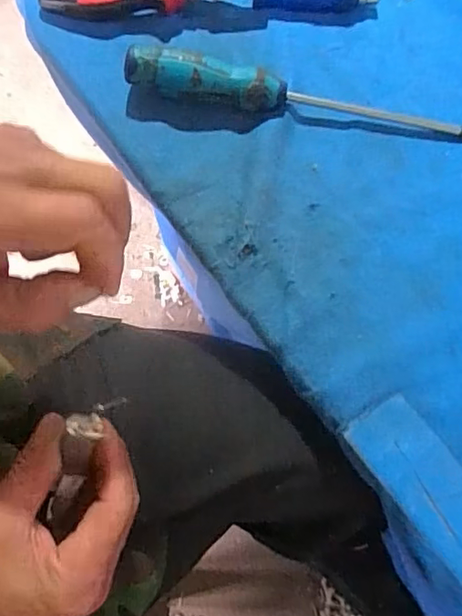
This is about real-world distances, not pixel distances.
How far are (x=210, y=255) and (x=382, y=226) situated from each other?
113 millimetres

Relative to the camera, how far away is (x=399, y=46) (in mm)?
399

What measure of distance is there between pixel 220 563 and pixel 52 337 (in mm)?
649

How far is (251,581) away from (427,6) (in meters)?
0.815

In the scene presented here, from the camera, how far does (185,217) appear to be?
13.83 inches

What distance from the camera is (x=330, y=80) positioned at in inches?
15.11

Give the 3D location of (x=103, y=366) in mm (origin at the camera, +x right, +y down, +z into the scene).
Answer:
(-88, 40, 370)

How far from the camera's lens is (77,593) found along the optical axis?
10.39 inches

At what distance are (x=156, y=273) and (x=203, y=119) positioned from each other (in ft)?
2.156

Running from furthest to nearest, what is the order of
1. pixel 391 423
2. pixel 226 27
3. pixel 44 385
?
pixel 226 27, pixel 44 385, pixel 391 423

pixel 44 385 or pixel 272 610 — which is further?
pixel 272 610

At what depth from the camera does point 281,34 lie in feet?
1.294

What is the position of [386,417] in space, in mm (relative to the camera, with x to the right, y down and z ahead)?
(88, 62, 321)

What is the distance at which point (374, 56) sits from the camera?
1.293 feet

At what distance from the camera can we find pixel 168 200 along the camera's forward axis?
1.165 feet

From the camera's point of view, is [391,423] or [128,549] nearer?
[391,423]

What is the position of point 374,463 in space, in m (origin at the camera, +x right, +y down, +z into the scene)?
(0.079, 0.086, 0.314)

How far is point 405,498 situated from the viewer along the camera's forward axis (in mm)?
311

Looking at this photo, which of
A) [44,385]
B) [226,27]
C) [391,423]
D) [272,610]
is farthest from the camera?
[272,610]

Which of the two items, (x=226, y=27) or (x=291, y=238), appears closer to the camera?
(x=291, y=238)

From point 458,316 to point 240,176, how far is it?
0.161 meters

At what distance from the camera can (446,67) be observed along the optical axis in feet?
1.290

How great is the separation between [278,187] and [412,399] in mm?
153
